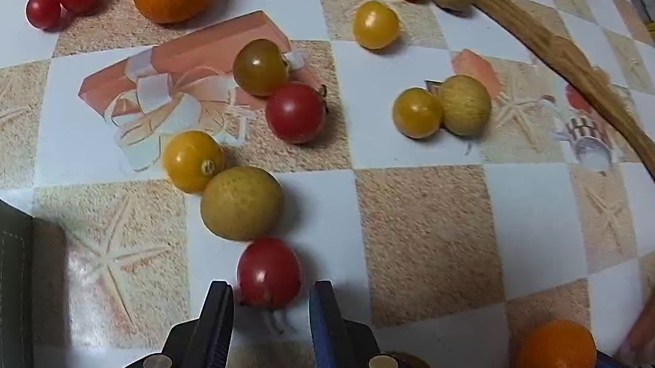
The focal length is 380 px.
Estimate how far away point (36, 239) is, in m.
0.13
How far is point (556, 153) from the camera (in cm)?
16.5
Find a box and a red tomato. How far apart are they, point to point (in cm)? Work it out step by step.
Box: pixel (5, 260), depth ≈ 10.7 cm
Red tomato: pixel (268, 271), depth ≈ 12.0 cm
Gap in the image plane ≈ 9.1 cm
Depth gap = 12.0 - 10.7 = 1.3 cm
Distance = √(gap in the image plane² + depth gap²) = √(9.1² + 1.3²) = 9.2 cm
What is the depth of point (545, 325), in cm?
11.8
